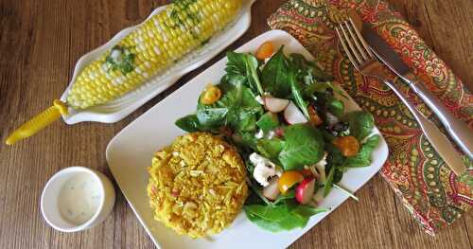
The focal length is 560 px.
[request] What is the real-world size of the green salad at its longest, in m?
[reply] 0.173
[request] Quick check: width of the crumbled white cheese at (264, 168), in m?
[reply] 0.021
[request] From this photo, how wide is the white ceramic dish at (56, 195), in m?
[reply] 0.069
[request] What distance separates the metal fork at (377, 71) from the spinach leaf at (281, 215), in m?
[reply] 0.174
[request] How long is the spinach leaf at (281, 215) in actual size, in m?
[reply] 0.073
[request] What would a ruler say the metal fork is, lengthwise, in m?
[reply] 0.190
